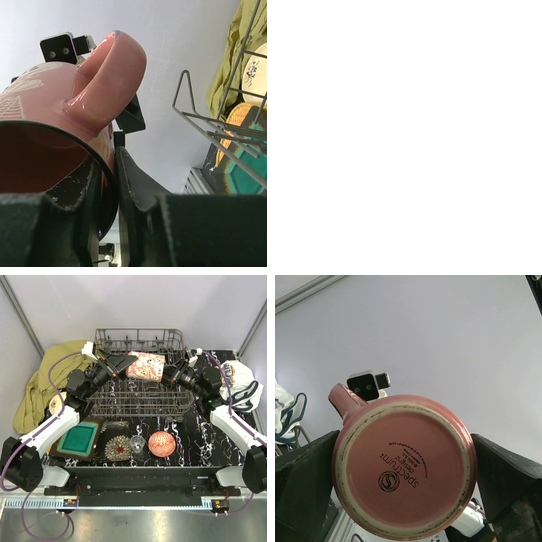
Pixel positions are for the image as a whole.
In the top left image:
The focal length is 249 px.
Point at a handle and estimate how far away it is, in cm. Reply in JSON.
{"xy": [107, 77], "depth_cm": 11.5}
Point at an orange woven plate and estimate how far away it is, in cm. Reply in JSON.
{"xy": [241, 118], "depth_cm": 59.7}
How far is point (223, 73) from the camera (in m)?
0.73
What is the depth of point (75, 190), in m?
0.08
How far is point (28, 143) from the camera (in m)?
0.18
